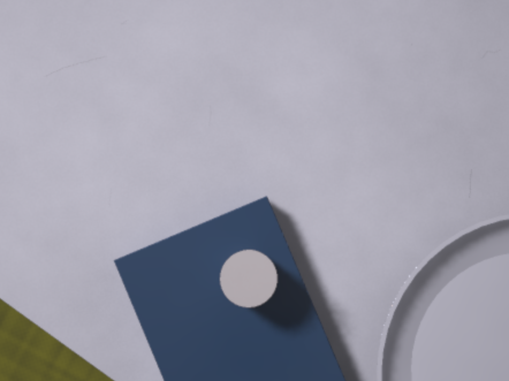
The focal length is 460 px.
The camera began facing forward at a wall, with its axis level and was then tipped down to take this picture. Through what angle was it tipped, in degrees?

83°

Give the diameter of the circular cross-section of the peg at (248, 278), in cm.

2.3 centimetres

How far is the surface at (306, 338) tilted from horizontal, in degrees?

0°

